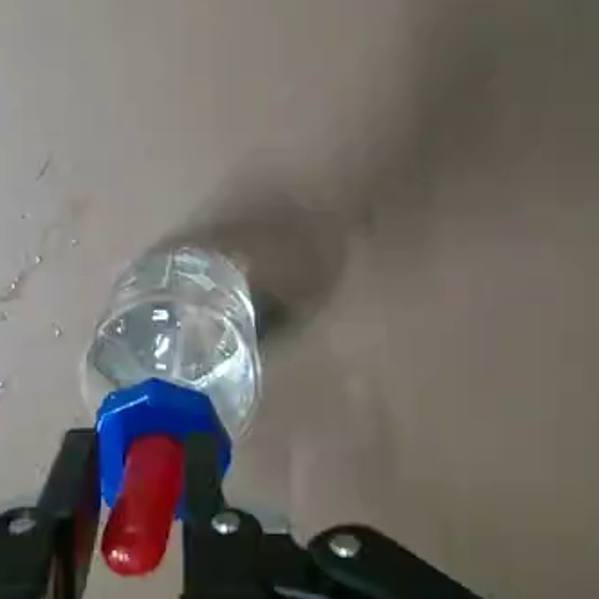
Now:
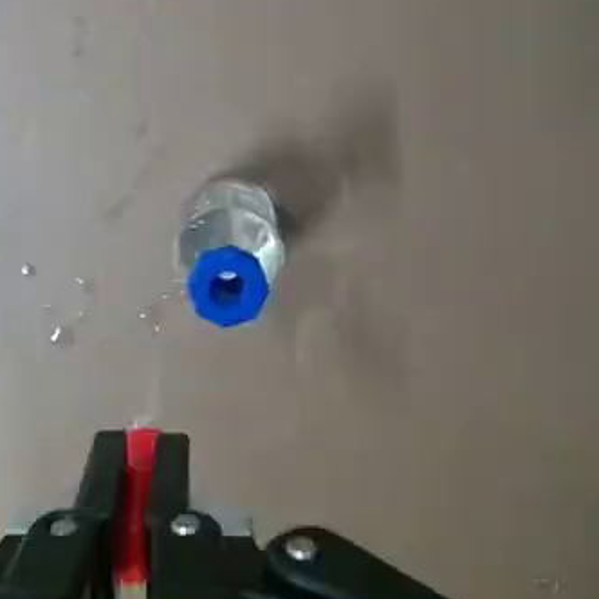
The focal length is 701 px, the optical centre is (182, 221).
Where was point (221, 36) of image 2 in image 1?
[164, 31]
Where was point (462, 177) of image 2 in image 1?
[531, 242]
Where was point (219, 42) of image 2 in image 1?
[162, 39]
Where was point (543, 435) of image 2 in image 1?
out of view
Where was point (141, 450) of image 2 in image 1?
on the gripper
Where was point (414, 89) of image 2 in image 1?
[458, 110]
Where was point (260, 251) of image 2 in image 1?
[218, 380]
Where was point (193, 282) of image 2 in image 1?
hidden
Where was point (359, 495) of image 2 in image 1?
out of view
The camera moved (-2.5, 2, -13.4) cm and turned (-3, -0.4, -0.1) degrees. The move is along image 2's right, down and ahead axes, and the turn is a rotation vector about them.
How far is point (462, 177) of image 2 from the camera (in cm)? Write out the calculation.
Match in image 1: (531, 242)
Lens distortion: small
With the camera's turn undone = (531, 242) rotated by (3, 0.4, 0.1) degrees = (537, 206)
Disparity in x = 537 - 462 = 75 px
Pixels from centre = 537 - 182 = 355 px
Depth = (focal length × move right - pixels from centre × move ahead) / disparity = (701 × (-2.5) - 355 × (-13.4)) / 75 = (-1752.5 - (-4757)) / 75 = 3004.5 / 75 = 40.1 cm
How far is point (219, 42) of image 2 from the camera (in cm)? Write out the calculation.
Match in image 1: (162, 39)
Lens distortion: small
With the camera's turn undone = (162, 39) rotated by (3, 0.4, 0.1) degrees = (167, -1)
Disparity in x = 167 - 219 = -52 px
Pixels from centre = 167 - 182 = -15 px
Depth = (focal length × move right - pixels from centre × move ahead) / disparity = (701 × (-2.5) - (-15) × (-13.4)) / (-52) = (-1752.5 - 201) / (-52) = -1953.5 / (-52) = 37.6 cm
